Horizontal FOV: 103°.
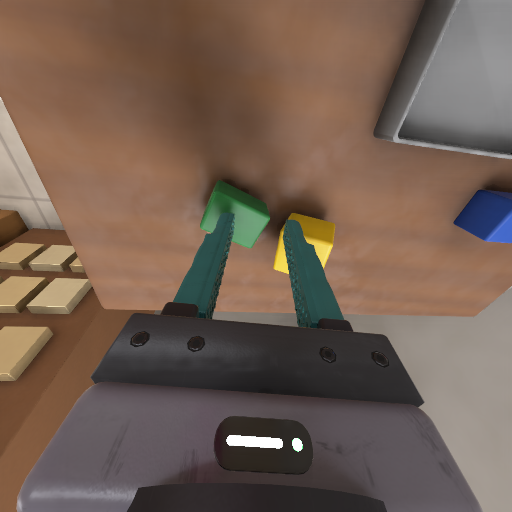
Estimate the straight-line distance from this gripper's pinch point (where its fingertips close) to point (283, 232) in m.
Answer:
0.020

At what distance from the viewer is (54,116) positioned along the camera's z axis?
14.9cm

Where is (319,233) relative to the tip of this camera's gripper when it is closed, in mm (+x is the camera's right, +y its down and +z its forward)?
(52, 5, 9)

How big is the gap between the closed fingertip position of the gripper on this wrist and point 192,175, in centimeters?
7.7

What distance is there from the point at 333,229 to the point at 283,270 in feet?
0.194

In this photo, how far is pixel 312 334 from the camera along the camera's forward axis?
62 millimetres

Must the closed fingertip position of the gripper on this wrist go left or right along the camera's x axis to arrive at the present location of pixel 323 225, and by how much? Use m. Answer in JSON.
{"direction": "right", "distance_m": 0.060}

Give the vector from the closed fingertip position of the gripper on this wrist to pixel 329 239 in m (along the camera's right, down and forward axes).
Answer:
(0.058, 0.011, 0.002)

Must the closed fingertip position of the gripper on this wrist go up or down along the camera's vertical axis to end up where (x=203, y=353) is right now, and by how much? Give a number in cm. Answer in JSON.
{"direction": "down", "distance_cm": 5.1}

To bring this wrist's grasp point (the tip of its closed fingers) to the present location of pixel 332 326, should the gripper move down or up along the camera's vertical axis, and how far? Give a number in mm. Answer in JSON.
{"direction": "down", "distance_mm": 51}

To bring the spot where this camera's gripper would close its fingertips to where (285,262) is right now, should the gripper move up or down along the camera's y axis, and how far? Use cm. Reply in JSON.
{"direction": "down", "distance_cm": 3.1}

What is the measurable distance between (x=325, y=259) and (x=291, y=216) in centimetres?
5.4

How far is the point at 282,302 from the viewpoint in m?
0.291

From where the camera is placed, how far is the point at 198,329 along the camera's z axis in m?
0.060

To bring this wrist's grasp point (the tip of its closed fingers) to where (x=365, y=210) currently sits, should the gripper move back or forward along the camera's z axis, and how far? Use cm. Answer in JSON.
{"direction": "forward", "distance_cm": 4.7}

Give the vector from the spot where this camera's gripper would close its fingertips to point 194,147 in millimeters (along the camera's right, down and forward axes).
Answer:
(-54, -65, 1)

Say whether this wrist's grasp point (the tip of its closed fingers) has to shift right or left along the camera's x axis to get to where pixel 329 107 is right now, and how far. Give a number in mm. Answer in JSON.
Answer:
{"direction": "right", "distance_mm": 54}

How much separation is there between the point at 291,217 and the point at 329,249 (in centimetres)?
5.0

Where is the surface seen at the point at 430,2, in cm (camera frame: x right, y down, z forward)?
(10.6, -15.4, 12.3)

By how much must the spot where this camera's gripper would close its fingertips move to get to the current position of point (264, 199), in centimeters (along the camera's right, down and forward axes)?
(0.5, -3.0, 3.2)
